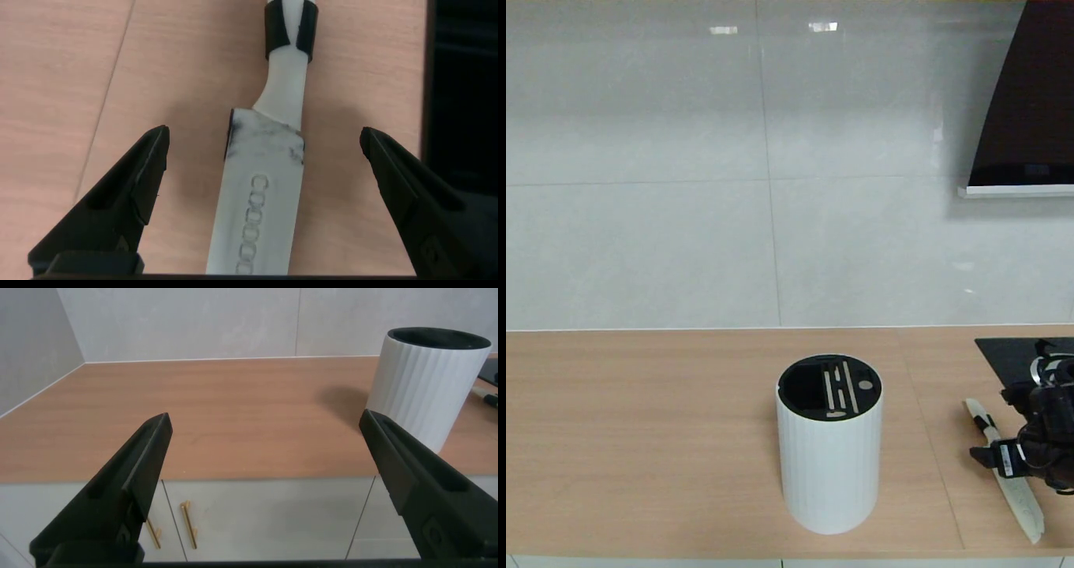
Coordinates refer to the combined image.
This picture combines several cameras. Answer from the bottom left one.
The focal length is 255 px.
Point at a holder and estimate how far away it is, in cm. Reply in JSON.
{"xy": [428, 380], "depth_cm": 39.5}
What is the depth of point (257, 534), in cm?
58.5
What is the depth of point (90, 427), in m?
0.57
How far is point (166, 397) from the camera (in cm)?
68.5
